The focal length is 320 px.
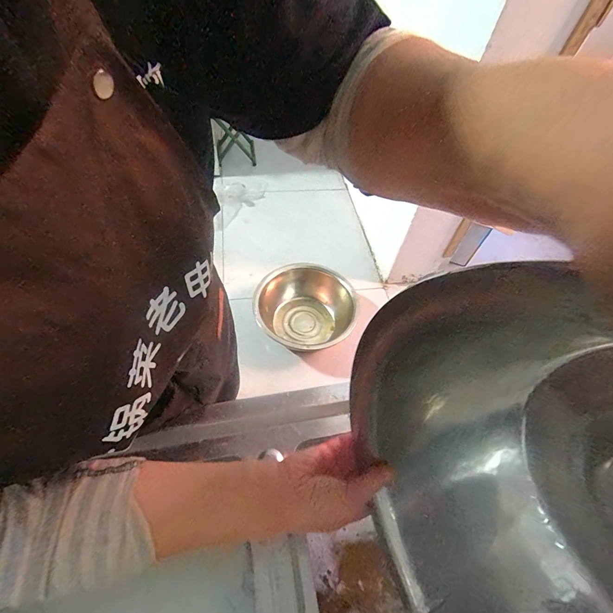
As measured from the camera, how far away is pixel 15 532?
0.215 metres

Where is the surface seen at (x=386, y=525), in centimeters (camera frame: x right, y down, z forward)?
(8.6, 23.7, 35.0)

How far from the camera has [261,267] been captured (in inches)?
68.63

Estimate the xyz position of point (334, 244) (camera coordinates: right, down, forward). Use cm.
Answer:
(15.9, -35.1, 183.7)

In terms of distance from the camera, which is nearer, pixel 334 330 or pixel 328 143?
pixel 328 143

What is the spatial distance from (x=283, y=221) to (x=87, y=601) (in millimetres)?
1789

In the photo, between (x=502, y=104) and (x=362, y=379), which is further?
(x=362, y=379)

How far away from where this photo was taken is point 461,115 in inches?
6.29

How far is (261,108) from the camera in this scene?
0.250 meters

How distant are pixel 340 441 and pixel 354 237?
154.0 centimetres

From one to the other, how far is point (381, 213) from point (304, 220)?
0.458 m

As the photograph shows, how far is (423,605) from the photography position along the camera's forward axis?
12.92 inches

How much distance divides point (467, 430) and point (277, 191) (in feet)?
6.341

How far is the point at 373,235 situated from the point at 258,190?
76.8cm

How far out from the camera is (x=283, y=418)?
42.9 cm

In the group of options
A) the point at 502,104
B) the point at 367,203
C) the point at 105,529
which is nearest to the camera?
the point at 502,104

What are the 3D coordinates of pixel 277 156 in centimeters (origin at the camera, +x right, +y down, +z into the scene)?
(-18.3, -95.9, 207.6)

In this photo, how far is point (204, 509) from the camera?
28.6cm

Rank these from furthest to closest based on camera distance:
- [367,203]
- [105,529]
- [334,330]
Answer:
[367,203]
[334,330]
[105,529]

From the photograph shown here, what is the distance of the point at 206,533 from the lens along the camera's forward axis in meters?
0.277

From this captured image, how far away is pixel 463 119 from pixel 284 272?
1.257 meters

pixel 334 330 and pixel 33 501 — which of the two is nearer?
pixel 33 501

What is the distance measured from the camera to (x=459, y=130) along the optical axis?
0.549 ft
